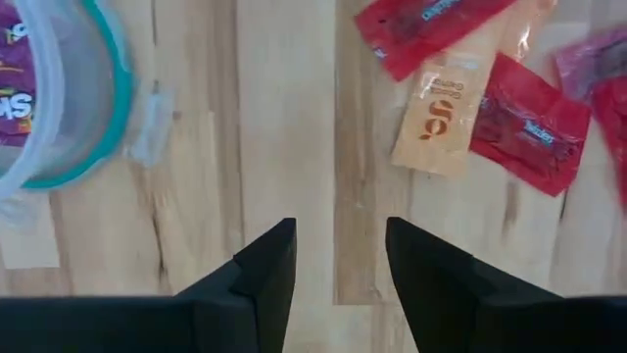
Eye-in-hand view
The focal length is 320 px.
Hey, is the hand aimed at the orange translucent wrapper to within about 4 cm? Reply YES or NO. NO
